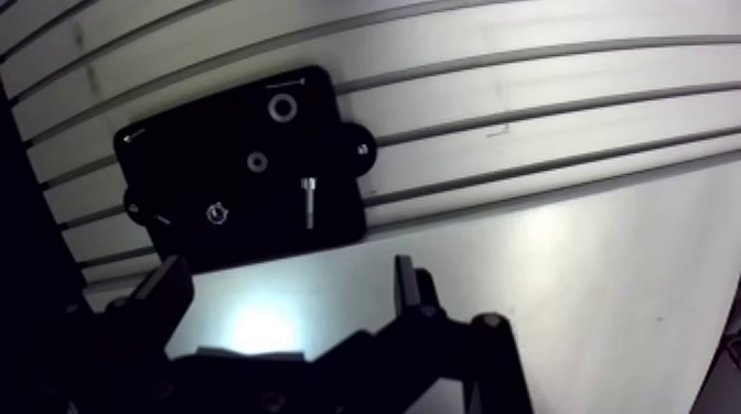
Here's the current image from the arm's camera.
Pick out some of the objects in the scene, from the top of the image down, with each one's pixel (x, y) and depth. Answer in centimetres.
1. black tray: [268, 167]; 34.4 cm
2. silver bolt: [309, 184]; 34.0 cm

